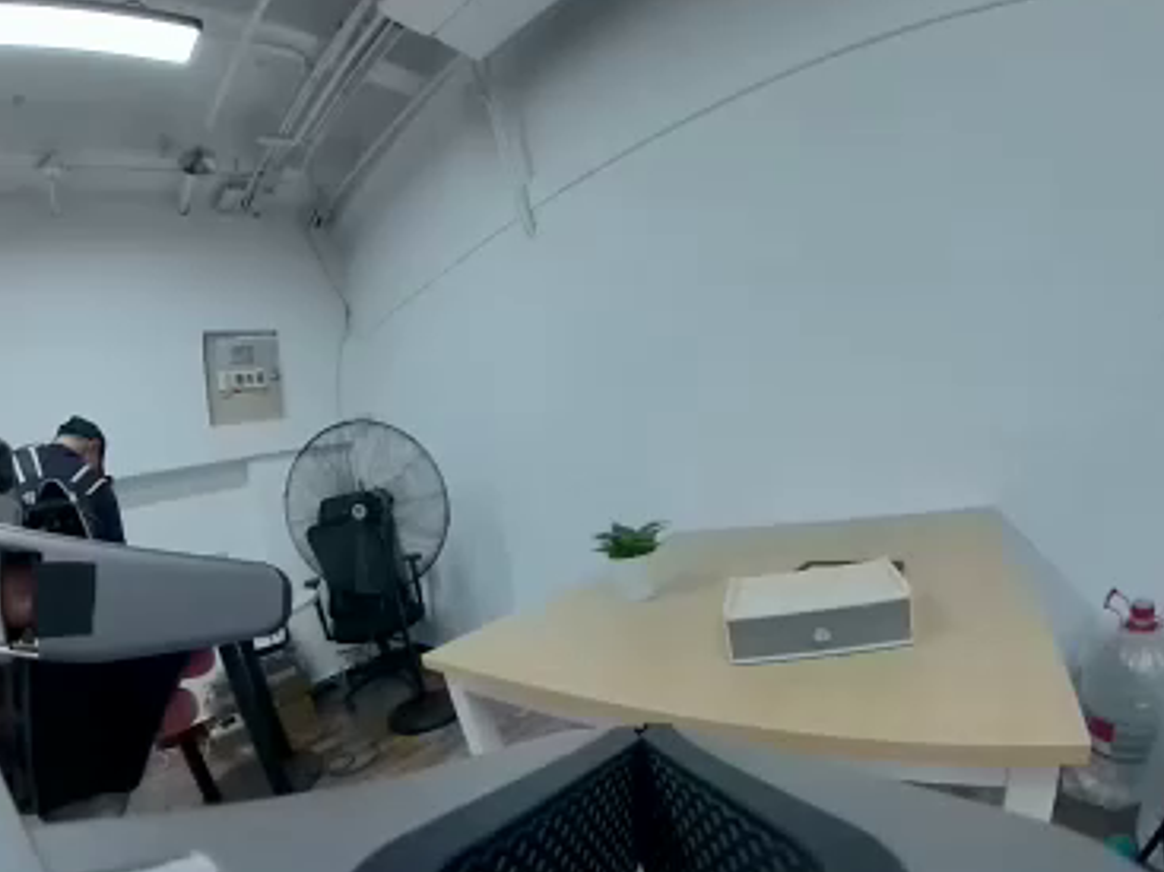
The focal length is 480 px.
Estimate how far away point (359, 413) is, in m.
2.76
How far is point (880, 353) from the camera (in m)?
1.22
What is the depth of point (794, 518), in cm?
143.5
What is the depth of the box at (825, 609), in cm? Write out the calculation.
Actual size ~ 24.4 cm
Edges: (724, 621), (910, 600)
Apparent size = sqrt((910 - 724)**2 + (621 - 600)**2) = 187 px
Depth = focal length * actual size / apparent size = 480 * 24.4 / 187 = 62.6 cm
